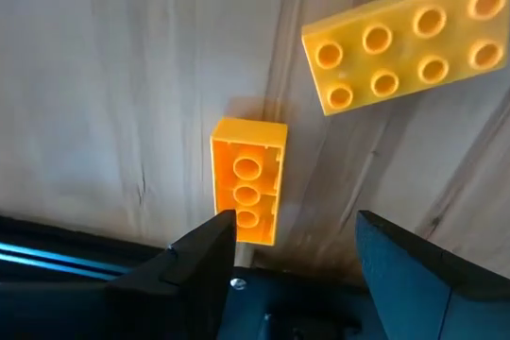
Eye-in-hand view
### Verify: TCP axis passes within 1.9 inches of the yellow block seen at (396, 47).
Nope.

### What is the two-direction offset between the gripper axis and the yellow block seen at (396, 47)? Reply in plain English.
Shift 1.2 inches to the right and 2.4 inches up.

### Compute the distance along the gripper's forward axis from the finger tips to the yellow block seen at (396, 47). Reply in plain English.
The yellow block seen at (396, 47): 0.6 inches.

